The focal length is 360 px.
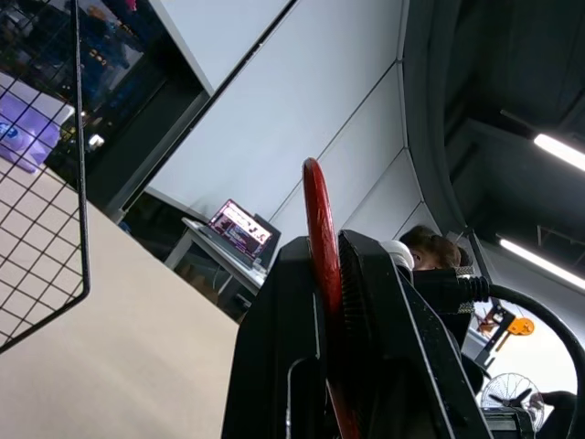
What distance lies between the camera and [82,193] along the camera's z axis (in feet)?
0.666

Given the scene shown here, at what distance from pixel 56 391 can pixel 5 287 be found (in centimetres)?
11.5

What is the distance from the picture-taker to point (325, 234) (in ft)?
0.232

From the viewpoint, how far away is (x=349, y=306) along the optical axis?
6.9 cm

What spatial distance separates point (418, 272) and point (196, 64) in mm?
1285

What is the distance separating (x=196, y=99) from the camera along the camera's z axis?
1407 millimetres

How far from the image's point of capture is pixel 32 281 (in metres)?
0.330

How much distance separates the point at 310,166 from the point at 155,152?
4.783ft

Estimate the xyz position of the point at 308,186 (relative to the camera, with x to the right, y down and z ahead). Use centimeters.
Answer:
(0.3, -0.7, 7.3)

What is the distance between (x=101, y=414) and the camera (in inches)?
9.81

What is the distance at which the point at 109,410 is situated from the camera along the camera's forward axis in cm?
25.8

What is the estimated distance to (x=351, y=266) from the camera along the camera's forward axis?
0.240 feet

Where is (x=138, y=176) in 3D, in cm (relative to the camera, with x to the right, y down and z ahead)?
(-60.4, -16.9, 140.0)

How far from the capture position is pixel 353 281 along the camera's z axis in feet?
0.230

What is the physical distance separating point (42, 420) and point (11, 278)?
0.153 metres

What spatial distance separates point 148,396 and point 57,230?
0.285 meters

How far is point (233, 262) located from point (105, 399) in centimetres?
117.3

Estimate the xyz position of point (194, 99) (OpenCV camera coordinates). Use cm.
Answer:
(-38.7, -47.0, 140.5)
